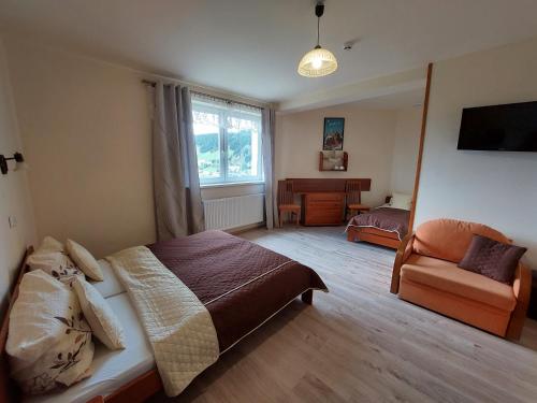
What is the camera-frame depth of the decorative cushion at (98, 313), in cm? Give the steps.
Edge pixels: (79, 275), (116, 350)
Real span across the view: about 43.4 cm
Apparent span = sqrt((116 - 79)^2 + (350 - 275)^2) = 84 px
Focal length: about 220 px
Depth = focal length * real span / apparent span = 220 * 43.4 / 84 = 113.7 cm
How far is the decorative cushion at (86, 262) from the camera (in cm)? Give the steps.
Edge pixels: (66, 240), (102, 280)
Real span across the view: about 42.3 cm
Apparent span = sqrt((102 - 66)^2 + (280 - 240)^2) = 54 px
Depth = focal length * real span / apparent span = 220 * 42.3 / 54 = 172.3 cm
